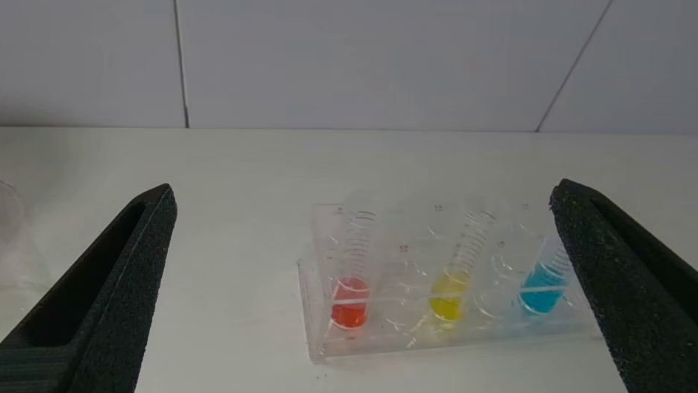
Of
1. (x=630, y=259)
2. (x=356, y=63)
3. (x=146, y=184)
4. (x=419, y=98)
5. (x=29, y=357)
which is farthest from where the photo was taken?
(x=419, y=98)

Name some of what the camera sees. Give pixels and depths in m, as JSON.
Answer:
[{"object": "red-tipped tube", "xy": [348, 306], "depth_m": 0.330}]

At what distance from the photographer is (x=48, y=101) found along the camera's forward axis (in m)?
0.434

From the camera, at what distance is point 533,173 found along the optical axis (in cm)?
52.9

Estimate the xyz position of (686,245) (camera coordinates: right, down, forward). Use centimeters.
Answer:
(34.0, 5.0, 49.0)

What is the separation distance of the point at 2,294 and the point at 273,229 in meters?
0.202

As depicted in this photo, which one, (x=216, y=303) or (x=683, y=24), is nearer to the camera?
(x=216, y=303)

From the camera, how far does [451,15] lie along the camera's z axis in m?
0.453

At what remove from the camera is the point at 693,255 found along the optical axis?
0.481 meters

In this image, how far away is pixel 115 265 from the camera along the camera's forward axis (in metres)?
0.088

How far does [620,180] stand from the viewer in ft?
1.784

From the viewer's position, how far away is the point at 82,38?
39.8 centimetres

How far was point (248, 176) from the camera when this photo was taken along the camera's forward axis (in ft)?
1.492

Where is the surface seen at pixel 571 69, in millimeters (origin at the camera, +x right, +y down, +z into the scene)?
(241, -137, 531)

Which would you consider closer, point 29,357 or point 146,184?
point 29,357

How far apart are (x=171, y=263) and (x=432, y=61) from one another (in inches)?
12.41

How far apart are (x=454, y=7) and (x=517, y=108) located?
162 mm

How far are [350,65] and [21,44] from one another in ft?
0.947
